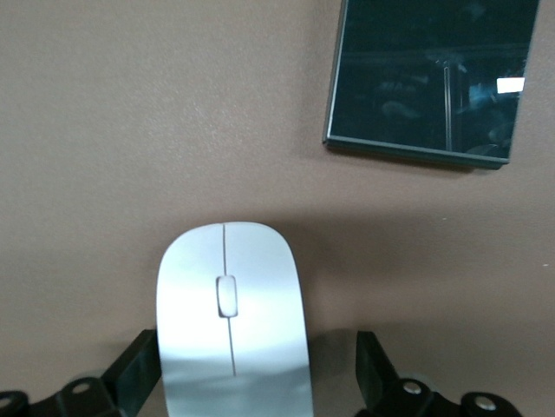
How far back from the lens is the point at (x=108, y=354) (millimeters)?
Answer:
Approx. 160mm
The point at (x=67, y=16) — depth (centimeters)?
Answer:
Approx. 14.3cm
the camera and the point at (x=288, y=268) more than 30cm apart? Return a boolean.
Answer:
False
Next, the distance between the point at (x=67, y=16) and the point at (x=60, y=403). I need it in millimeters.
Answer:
Approx. 150mm
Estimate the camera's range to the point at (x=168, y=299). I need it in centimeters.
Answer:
Approx. 12.5cm
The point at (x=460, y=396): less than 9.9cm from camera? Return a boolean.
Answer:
False
